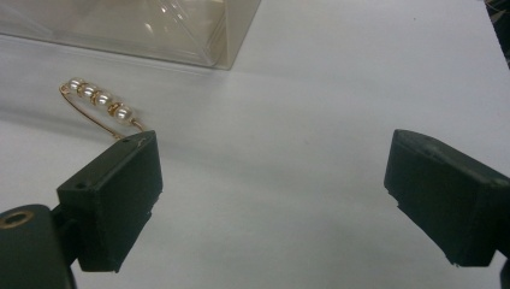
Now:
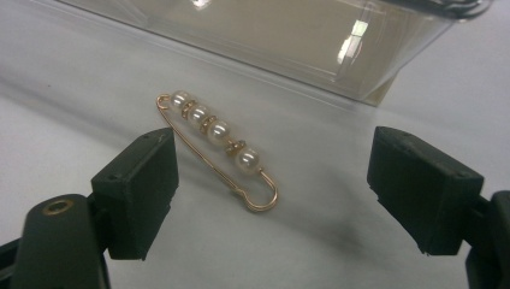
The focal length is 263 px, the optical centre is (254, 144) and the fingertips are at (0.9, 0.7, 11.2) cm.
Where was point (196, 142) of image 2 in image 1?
[89, 111]
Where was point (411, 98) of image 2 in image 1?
[257, 60]
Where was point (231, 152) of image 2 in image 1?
[111, 112]
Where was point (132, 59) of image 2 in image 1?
[43, 64]
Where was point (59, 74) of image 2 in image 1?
out of view
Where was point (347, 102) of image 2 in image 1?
[206, 70]
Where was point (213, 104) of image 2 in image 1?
[103, 84]
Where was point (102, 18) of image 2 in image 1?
[19, 38]
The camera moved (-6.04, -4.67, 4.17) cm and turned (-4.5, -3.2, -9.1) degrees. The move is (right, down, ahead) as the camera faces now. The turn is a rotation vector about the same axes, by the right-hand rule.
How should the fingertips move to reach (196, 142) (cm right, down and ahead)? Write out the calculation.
Match in image 1: (89, 111)
Lens distortion: small
Corrected for the turn = (89, 111) rotated by (4.5, 3.2, 9.1) degrees = (115, 67)
Shift in x = 115 - 196 = -81 px
Pixels from centre = 115 - 254 = -139 px
Depth = (focal length × move right - pixels from centre × move ahead) / shift = (263 × (-6.04) - (-139) × 4.17) / (-81) = (-1588.52 - (-579.63)) / (-81) = -1008.89 / (-81) = 12.5 cm
Right of the camera = (x - centre x) × depth / focal length = (196 - 254) × 12.5 / 263 = -2.8 cm
Down from the camera = (y - centre y) × depth / focal length = (142 - 144) × 12.5 / 263 = -0.1 cm
Offset = (right, down, depth) - fingertips = (-2.8, -0.1, 12.5) - (0.9, 0.7, 11.2) = (-3.7, -0.8, 1.3) cm
Between the fingers? maybe
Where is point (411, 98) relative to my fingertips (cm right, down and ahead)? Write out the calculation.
Match in image 1: (257, 60)
Lens distortion: small
Corrected for the turn = (257, 60) rotated by (4.5, 3.2, 9.1) degrees = (287, 39)
Shift in x = 287 - 411 = -124 px
Pixels from centre = 287 - 254 = 33 px
Depth = (focal length × move right - pixels from centre × move ahead) / shift = (263 × (-6.04) - 33 × 4.17) / (-124) = (-1588.52 - 137.61) / (-124) = -1726.13 / (-124) = 13.9 cm
Right of the camera ≈ 8.4 cm
Down from the camera ≈ -2.5 cm
Offset = (right, down, depth) - fingertips = (8.4, -2.5, 13.9) - (0.9, 0.7, 11.2) = (7.5, -3.2, 2.7) cm
Between the fingers? no
